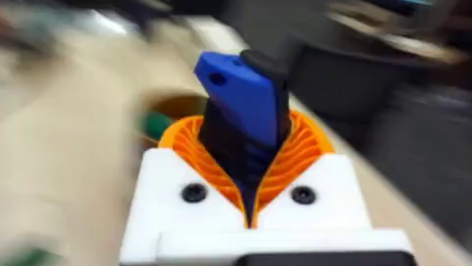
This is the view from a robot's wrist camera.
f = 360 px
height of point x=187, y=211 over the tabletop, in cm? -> 34.7
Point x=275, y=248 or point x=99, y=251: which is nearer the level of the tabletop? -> point x=99, y=251
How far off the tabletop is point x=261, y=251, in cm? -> 35.6
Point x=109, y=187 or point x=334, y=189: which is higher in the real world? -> point x=334, y=189
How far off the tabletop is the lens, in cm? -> 42.2
